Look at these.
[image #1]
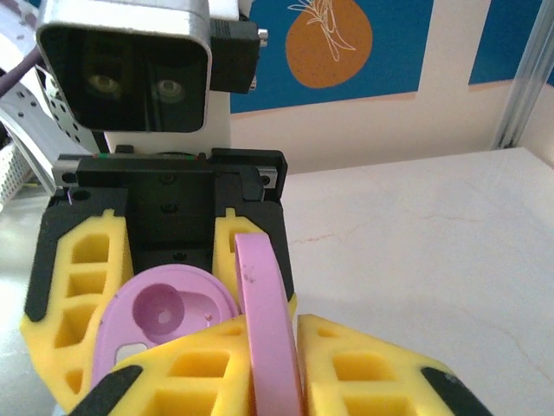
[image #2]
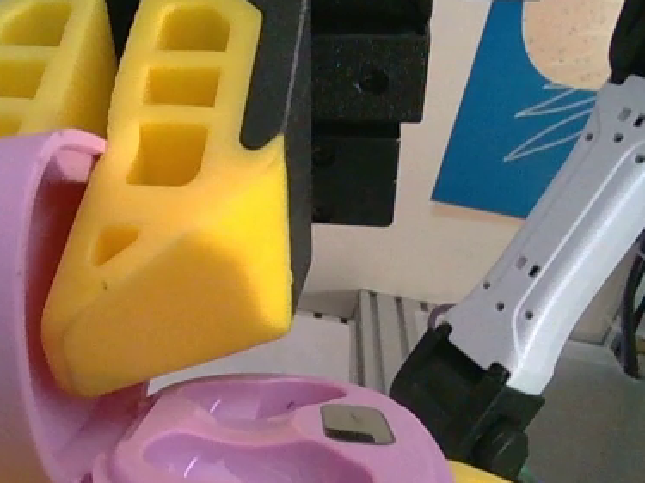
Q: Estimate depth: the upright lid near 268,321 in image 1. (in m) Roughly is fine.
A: 0.07 meters from the camera.
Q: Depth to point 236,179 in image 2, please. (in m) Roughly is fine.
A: That's 0.08 meters.
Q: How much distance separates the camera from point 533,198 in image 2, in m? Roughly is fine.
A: Around 0.74 meters.
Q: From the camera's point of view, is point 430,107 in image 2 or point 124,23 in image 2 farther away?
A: Point 430,107 in image 2 is more distant.
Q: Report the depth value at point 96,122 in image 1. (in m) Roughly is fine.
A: It's roughly 0.11 meters from the lens.
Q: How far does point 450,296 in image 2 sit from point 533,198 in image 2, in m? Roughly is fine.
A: Estimated: 0.15 meters.
